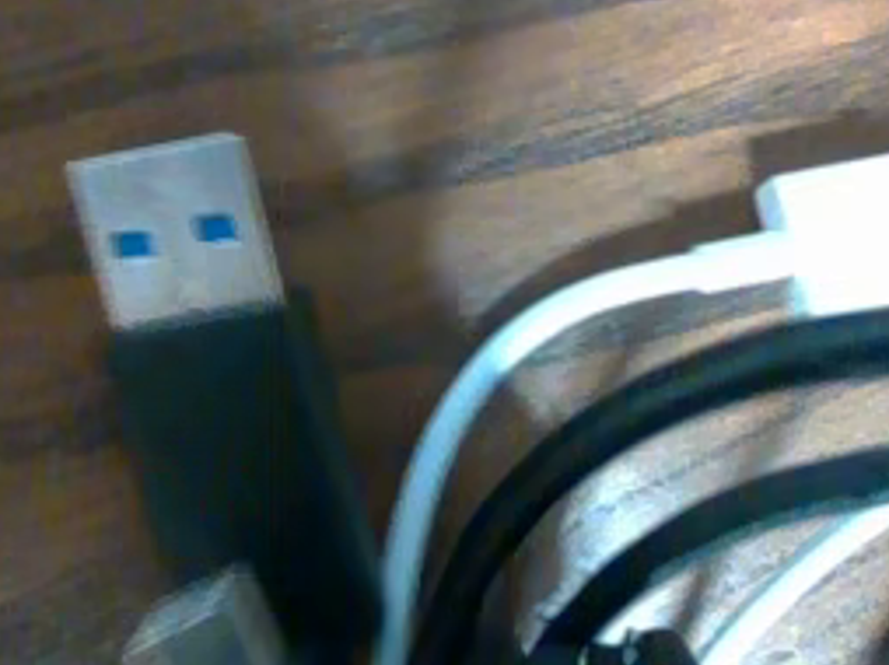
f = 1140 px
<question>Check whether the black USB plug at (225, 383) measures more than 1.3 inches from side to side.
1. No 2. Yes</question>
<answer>1</answer>
